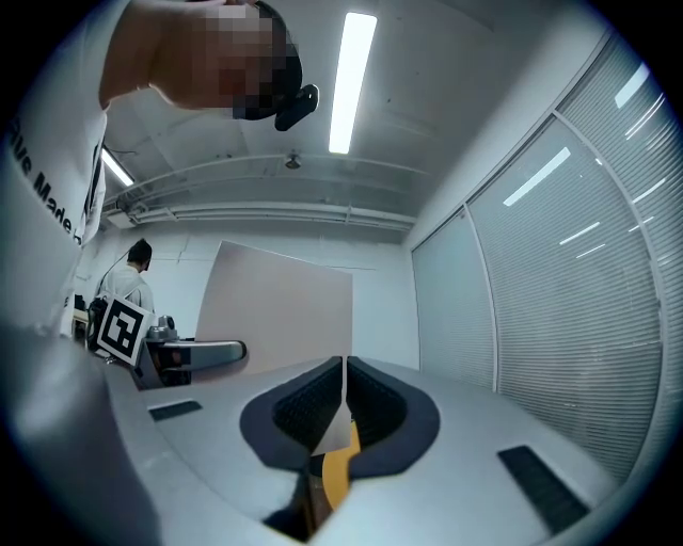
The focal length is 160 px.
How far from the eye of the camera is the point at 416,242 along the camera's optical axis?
226.6 centimetres

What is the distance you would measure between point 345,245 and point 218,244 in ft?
7.204

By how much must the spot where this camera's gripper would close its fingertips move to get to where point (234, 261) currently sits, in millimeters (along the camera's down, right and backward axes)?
(-69, -160, -114)

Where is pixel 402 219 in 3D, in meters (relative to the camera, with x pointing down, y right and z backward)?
(-0.793, 0.894, -2.269)

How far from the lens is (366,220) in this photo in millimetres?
2315

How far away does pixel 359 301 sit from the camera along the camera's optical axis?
2332mm

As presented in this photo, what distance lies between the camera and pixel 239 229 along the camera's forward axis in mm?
2492

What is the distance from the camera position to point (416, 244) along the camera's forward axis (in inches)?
88.27

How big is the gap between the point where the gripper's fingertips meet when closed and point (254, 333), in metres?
0.159

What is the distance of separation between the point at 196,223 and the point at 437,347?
173.04 inches

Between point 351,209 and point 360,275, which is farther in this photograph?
point 360,275

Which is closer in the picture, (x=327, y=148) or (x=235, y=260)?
(x=235, y=260)

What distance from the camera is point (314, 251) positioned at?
8.301 feet

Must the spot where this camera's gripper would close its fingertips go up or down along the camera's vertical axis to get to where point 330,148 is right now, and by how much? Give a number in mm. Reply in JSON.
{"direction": "up", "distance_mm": 1293}

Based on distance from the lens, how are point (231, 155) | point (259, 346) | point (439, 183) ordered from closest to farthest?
1. point (259, 346)
2. point (439, 183)
3. point (231, 155)

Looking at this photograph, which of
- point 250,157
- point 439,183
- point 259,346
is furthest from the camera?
point 439,183

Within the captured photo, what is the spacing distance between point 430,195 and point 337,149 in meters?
1.370

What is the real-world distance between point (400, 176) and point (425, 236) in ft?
4.347

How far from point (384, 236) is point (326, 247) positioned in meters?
1.079

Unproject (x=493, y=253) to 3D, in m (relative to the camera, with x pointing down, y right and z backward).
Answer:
(-0.154, 1.230, -1.034)

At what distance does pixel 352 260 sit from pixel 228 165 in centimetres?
285.7

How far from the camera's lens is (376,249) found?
2693 mm

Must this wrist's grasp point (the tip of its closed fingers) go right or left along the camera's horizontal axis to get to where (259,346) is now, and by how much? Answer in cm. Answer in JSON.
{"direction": "left", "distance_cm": 11.1}

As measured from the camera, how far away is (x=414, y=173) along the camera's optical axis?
2.314 meters

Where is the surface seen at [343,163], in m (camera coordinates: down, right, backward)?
(-1.747, 0.001, -2.315)

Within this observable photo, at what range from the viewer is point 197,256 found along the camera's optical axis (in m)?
2.241
